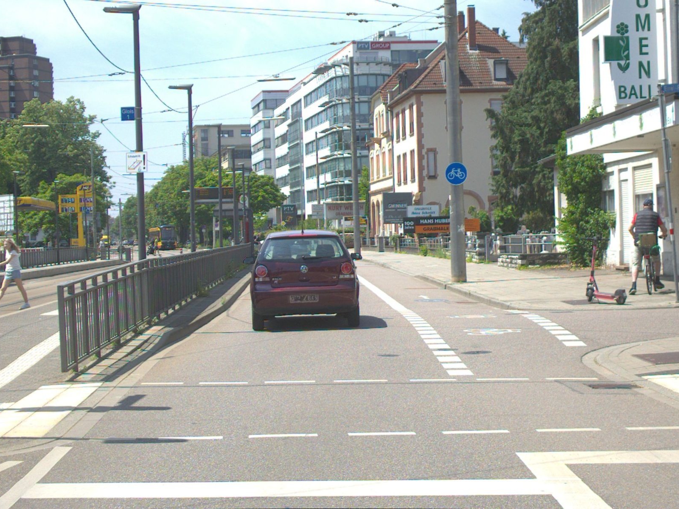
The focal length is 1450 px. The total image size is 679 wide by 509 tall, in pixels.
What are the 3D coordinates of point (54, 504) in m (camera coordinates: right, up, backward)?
(-1.61, -1.41, -8.20)

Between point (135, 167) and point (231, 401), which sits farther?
point (135, 167)

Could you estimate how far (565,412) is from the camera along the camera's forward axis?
12.2 meters

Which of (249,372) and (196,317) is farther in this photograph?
(196,317)

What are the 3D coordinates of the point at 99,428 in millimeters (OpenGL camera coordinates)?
(-1866, -1343, -11319)

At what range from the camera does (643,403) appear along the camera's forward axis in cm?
1281

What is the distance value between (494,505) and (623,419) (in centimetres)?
383

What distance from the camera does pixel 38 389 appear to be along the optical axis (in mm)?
14295

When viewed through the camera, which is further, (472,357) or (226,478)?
(472,357)

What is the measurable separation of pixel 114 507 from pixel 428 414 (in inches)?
173

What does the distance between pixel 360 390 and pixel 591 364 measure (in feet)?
12.0

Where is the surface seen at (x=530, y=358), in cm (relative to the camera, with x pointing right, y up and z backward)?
(223, -121, -1700)

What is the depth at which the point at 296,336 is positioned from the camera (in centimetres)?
2096

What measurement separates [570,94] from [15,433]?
5375 centimetres

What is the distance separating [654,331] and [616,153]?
16.0 m

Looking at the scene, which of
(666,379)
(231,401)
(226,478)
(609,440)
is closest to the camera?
(226,478)

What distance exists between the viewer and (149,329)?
762 inches

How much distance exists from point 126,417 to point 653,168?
2724cm

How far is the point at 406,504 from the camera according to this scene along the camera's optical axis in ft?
26.8

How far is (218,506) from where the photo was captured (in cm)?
808

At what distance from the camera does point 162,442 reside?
418 inches

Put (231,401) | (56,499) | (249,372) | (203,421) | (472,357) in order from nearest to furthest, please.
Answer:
1. (56,499)
2. (203,421)
3. (231,401)
4. (249,372)
5. (472,357)

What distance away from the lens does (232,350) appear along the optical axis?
60.8 ft
